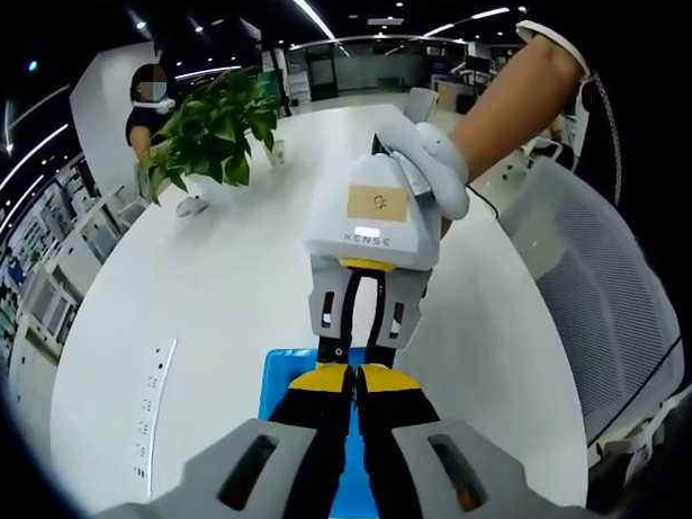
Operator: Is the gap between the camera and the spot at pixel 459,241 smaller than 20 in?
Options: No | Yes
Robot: Yes
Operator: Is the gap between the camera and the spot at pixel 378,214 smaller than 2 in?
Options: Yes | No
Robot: No
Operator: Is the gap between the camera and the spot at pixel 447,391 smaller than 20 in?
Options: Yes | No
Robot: Yes
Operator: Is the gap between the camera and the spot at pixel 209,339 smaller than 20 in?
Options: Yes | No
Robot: Yes
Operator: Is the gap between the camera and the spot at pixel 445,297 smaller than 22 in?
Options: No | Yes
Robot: Yes
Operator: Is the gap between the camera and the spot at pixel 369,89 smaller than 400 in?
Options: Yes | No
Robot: Yes
